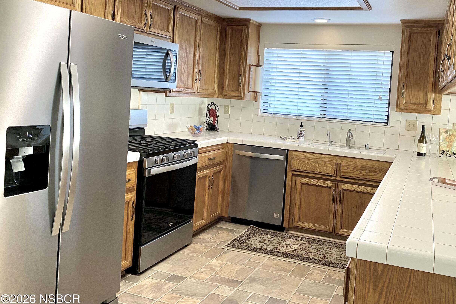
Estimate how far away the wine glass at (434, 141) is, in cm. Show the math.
Edges: (434, 133), (434, 156)
True size ≈ 21.9 cm
Size in the image = 156 − 133 = 23 px
Focal length ≈ 420 px
Depth = focal length × true size / size in the image = 420 × 21.9 / 23 = 399.9 cm
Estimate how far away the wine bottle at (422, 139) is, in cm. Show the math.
Edges: (423, 125), (421, 156)
True size ≈ 30.2 cm
Size in the image = √((423 − 421)² + (156 − 125)²) = 31 px
Depth = focal length × true size / size in the image = 420 × 30.2 / 31 = 409.2 cm
